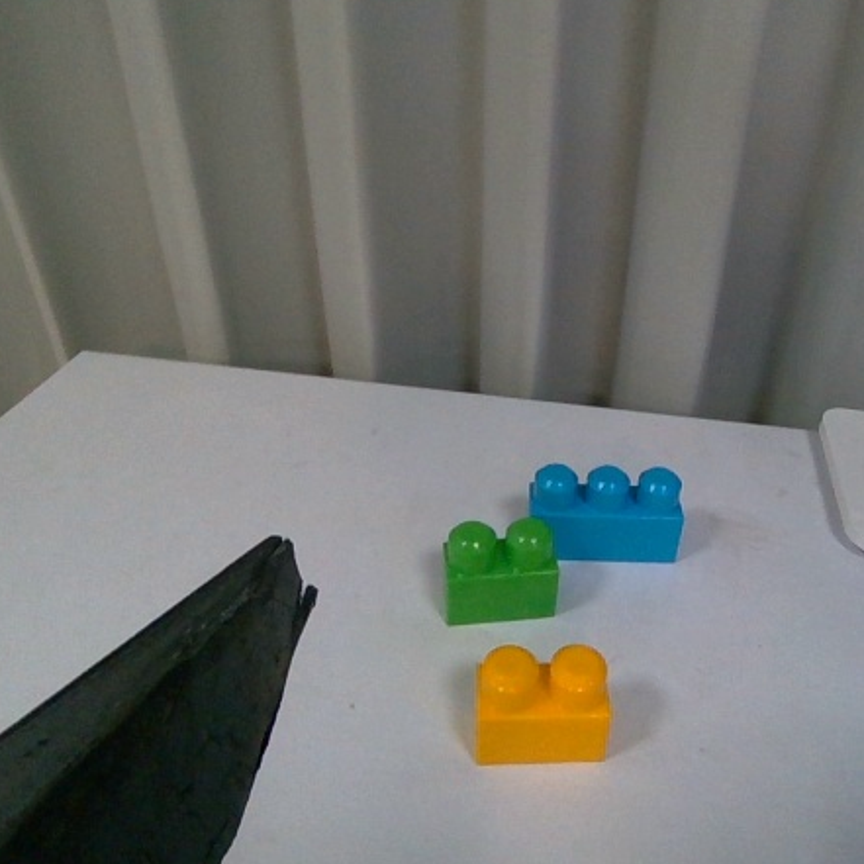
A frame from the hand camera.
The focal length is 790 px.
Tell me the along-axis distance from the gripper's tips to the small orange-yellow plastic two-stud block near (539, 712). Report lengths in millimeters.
Looks like 168 millimeters.

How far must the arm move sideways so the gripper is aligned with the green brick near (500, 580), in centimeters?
Best guess: 3.2 centimeters left.

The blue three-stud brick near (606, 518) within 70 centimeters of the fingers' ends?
Yes

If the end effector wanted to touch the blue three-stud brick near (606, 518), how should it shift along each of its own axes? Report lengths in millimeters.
Go 31 millimeters right, 227 millimeters down and 310 millimeters forward.

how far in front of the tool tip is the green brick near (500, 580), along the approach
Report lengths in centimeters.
Around 25.6 centimeters forward.

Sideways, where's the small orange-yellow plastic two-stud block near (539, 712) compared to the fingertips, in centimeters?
Best guess: 1.0 centimeters left.

